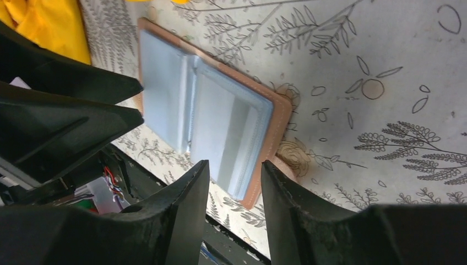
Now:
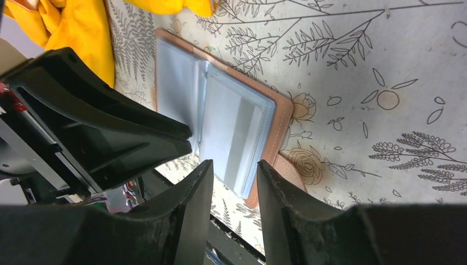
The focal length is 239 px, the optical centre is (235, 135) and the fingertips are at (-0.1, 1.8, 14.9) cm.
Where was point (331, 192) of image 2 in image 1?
[317, 184]
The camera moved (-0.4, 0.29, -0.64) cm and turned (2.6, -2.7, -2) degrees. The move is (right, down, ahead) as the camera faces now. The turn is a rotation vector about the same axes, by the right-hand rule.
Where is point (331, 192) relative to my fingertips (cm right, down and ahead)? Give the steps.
Match in image 1: (317, 184)
Lens distortion: small
With the camera's turn undone = (317, 184) rotated by (-2.6, 2.7, 2) degrees = (329, 200)
Parallax in y = 200 - 192 = 8 px, too small to triangulate
Depth: about 14.9 cm
Right of the camera = (x - centre x) * depth / focal length = (331 - 235) * 14.9 / 239 = 6.0 cm
Down from the camera = (y - centre y) * depth / focal length = (192 - 135) * 14.9 / 239 = 3.6 cm
Offset = (right, down, depth) - fingertips = (6.0, 3.6, 14.9) - (-0.1, 1.8, 14.9) = (6.1, 1.8, 0.0) cm
Between the fingers? no
